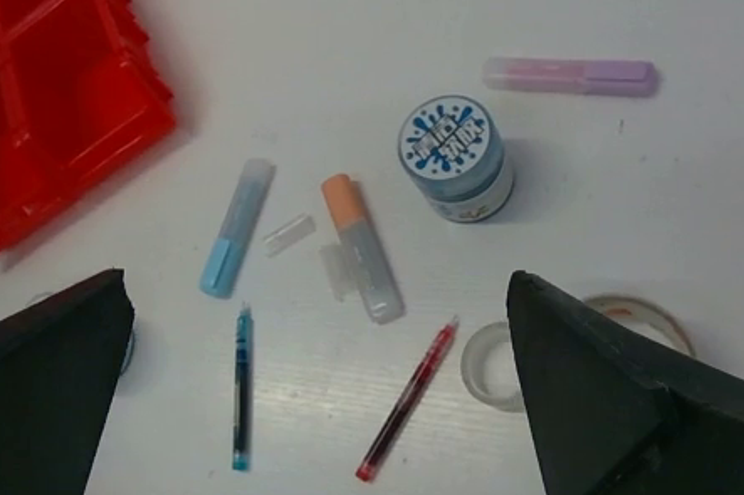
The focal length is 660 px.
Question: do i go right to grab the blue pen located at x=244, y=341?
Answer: No

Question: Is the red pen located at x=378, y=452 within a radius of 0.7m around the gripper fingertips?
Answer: Yes

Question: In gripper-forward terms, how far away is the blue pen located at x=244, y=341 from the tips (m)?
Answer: 0.160m

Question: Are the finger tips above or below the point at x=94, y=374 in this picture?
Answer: Above

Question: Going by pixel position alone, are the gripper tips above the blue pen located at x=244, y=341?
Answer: Yes

